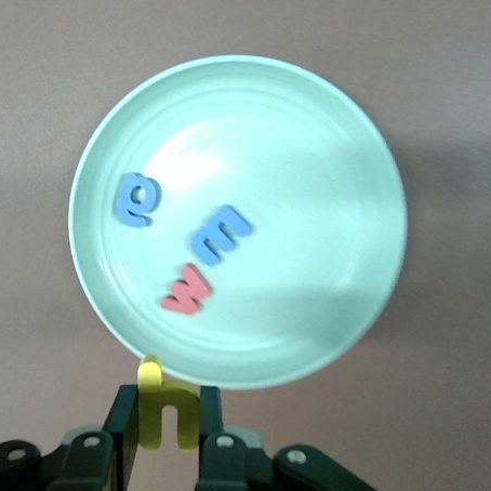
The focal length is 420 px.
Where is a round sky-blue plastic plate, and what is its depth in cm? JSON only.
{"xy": [250, 134], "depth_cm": 25.3}
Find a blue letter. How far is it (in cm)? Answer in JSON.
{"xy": [226, 221], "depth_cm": 26.6}
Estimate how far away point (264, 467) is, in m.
0.11
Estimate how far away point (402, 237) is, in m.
0.23
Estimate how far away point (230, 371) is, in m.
0.28
